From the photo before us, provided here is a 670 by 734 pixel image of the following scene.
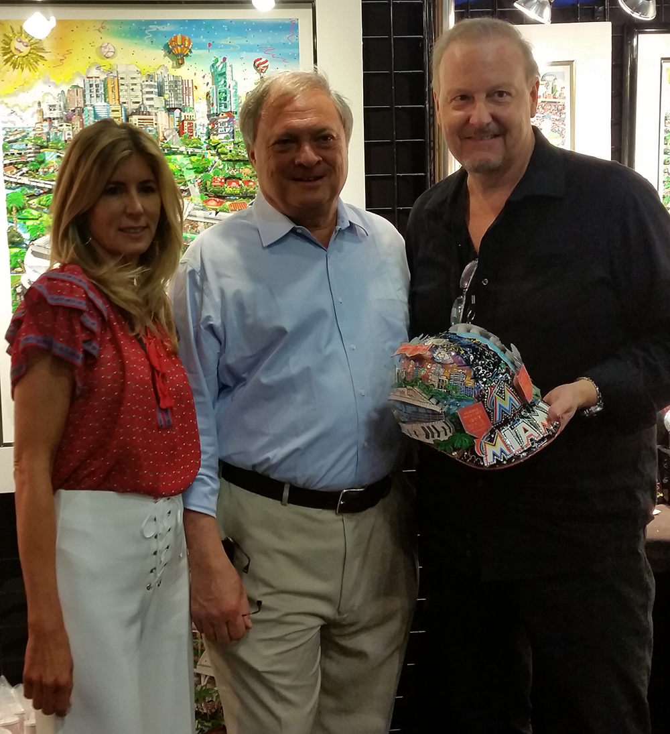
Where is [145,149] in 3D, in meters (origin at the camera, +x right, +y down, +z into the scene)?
(-0.37, -0.43, 1.38)

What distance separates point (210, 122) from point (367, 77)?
484 millimetres

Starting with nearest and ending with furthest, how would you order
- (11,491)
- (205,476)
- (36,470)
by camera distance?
1. (36,470)
2. (205,476)
3. (11,491)

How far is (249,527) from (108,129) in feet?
2.83

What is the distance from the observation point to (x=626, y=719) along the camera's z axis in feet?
4.87

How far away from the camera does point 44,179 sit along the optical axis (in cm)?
196

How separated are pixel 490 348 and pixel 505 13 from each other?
4.75 ft

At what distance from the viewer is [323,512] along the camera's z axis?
1540mm

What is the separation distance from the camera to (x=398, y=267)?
1.71 meters

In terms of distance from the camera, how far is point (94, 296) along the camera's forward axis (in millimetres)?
1255

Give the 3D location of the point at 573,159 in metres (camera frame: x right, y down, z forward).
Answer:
(0.52, -0.45, 1.53)

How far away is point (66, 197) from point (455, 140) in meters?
0.82

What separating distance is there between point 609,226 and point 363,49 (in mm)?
1013

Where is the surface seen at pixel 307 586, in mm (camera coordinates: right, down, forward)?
(-60, 482, 1550)

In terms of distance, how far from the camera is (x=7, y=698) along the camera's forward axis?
82.7 inches

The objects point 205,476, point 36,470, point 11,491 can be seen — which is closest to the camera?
point 36,470

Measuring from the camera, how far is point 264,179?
5.26 feet

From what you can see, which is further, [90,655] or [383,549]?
[383,549]

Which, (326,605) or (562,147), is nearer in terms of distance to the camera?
(326,605)

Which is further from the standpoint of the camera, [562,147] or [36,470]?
[562,147]

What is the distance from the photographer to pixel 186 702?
1430mm

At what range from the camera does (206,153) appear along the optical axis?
6.64 feet

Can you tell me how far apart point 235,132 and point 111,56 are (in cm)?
39
